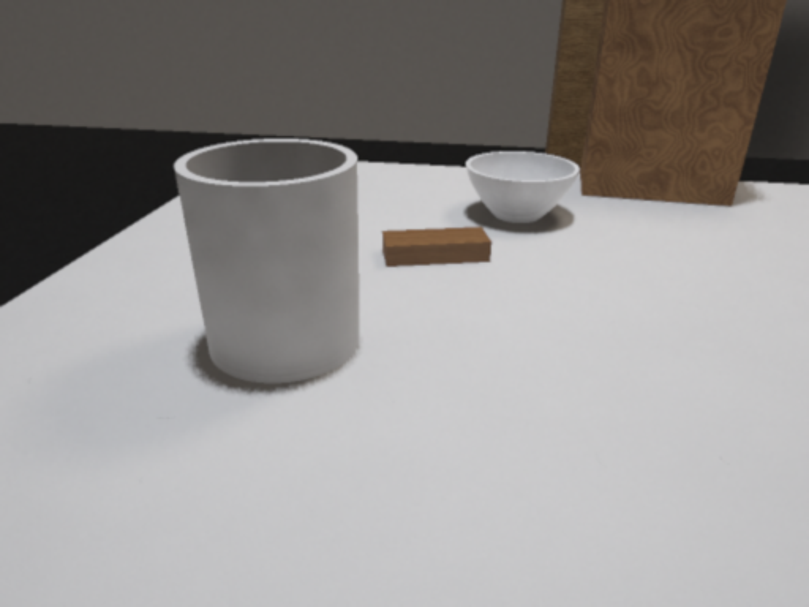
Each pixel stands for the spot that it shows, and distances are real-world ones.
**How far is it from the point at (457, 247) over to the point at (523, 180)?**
~8.5 cm

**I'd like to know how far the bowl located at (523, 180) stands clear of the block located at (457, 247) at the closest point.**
~4.0 cm

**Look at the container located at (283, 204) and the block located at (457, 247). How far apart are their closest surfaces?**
~7.2 cm

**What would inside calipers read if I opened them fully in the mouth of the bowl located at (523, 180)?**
~8.6 cm

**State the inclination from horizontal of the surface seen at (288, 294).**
~89°

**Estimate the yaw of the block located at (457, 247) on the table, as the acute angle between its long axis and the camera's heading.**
~82°

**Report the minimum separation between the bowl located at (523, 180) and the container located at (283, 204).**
~17.7 cm

